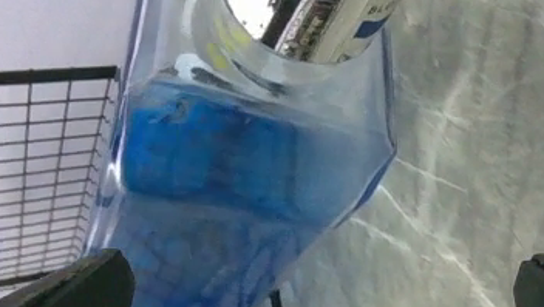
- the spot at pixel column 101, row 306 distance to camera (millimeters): 137
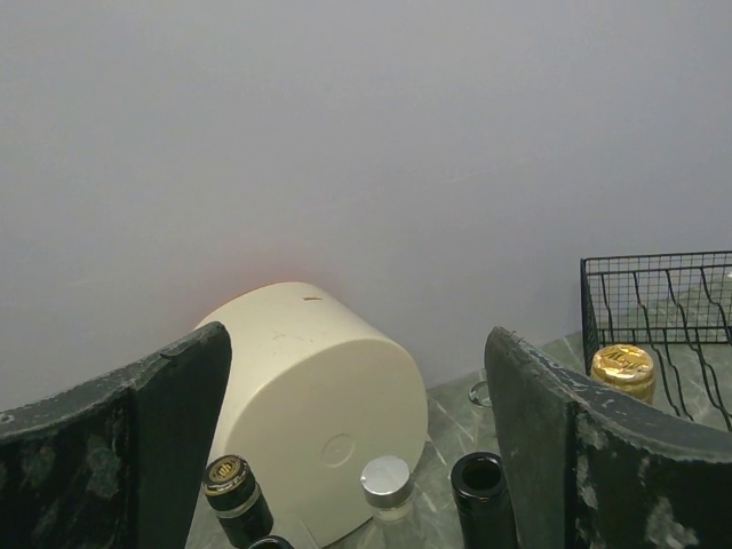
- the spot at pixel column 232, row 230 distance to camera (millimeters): 583
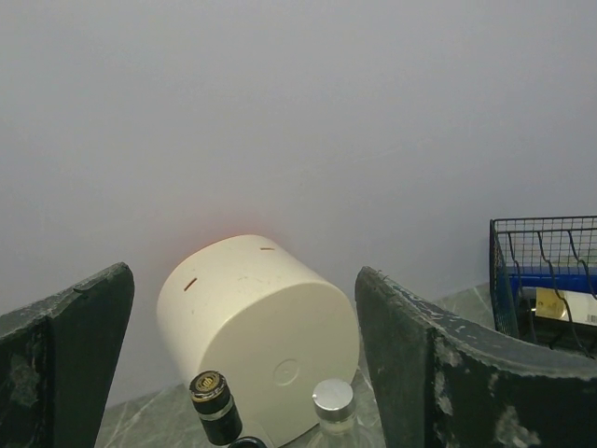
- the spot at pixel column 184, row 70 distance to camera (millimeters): 524
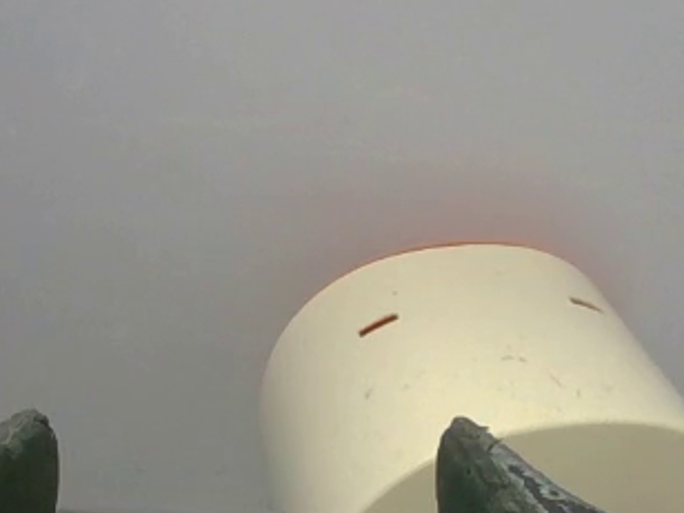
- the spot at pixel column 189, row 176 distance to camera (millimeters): 600
